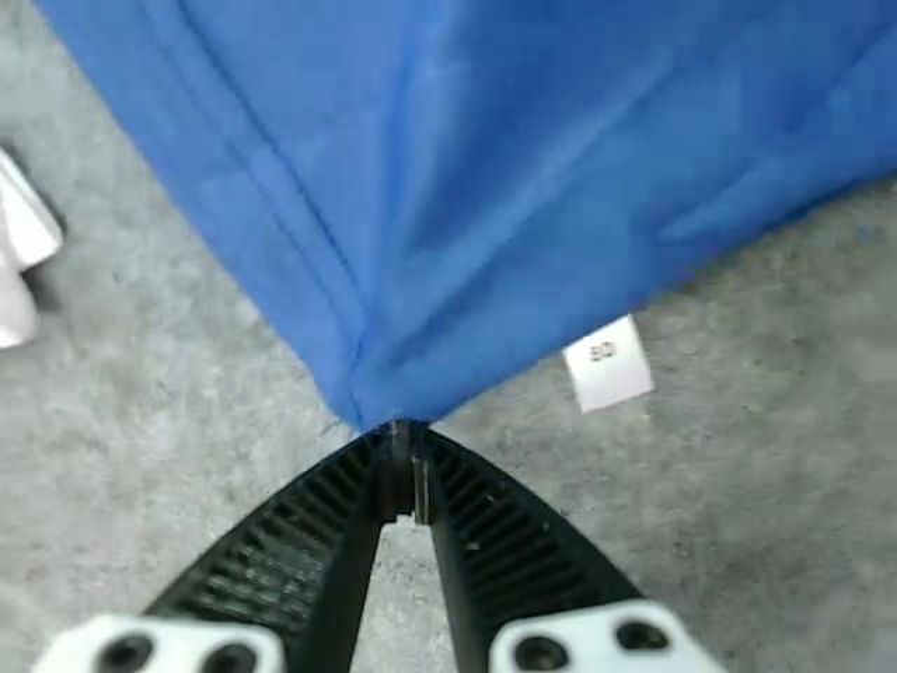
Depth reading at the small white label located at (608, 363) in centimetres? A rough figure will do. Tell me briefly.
About 14 cm from the camera.
